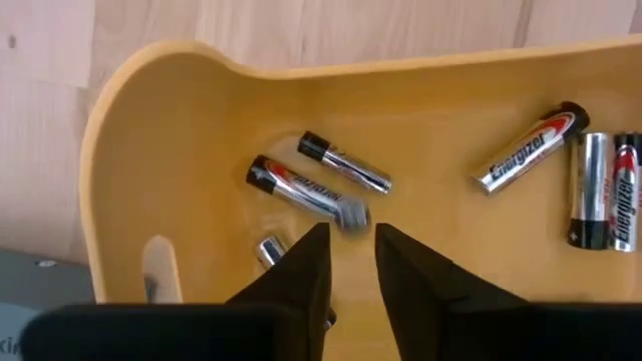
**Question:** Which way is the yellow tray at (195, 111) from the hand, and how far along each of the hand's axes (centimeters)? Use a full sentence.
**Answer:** The arm brings its fingertips to the yellow tray by translating the gripper 5 cm to the left, 4 cm up and 1 cm forward.

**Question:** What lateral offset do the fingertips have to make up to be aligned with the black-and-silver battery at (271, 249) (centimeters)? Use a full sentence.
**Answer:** Lining my fingers up with the black-and-silver battery at (271, 249) takes a sideways move of 3 cm to the left.

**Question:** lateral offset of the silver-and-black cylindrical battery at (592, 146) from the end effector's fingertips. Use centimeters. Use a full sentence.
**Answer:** To line the gripper up with the silver-and-black cylindrical battery at (592, 146), it needs to move 10 cm to the right.

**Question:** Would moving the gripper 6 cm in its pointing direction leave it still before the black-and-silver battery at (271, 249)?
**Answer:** no

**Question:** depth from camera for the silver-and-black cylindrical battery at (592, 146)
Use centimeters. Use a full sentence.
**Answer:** In camera coordinates, the silver-and-black cylindrical battery at (592, 146) has a depth of 13 cm.

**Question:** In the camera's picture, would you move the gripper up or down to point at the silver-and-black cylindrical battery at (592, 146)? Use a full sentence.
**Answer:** To be aimed dead at the silver-and-black cylindrical battery at (592, 146), I should move in my camera view up.

